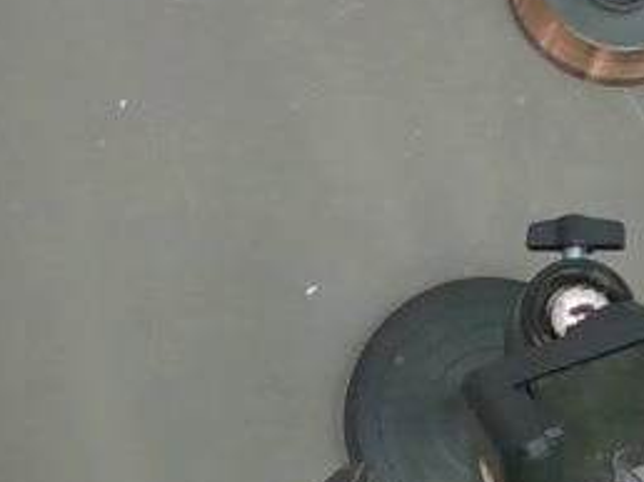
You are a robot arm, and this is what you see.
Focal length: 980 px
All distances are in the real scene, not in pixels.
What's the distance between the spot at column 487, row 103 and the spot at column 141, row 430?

19.5 cm

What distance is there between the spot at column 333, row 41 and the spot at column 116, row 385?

16.8 cm

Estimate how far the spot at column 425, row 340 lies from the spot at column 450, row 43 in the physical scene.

13.6 cm

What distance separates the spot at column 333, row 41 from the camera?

42.7 cm

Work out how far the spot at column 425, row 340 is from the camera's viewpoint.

36.9 cm

